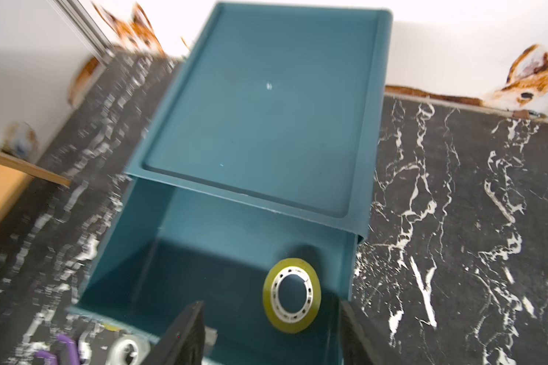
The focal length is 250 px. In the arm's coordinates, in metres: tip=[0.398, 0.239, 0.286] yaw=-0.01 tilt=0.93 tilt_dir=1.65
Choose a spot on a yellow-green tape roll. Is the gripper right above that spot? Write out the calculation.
Yellow-green tape roll: at (287, 321)
Where the gripper would land: (291, 310)
Gap right in the picture ≈ -0.003 m
Gap up in the picture ≈ -0.007 m
Picture right, in the arm's axes = (cos(yaw), sin(yaw)) = (cos(-0.01), sin(-0.01)) = (1.000, -0.010)
Picture up, in the arm's axes = (-sin(yaw), cos(yaw)) = (0.010, 1.000)
Move = gap right * picture right + gap up * picture up = -0.003 * (1.000, -0.010) + (-0.007) * (0.010, 1.000) = (-0.003, -0.007) m
Goal = tip + move = (0.398, 0.239) + (-0.003, -0.007) = (0.395, 0.232) m
Distance to move = sqrt((-0.003)^2 + (-0.007)^2) = 0.008 m
Lined up (within 0.02 m)? 0.008 < 0.02, so yes
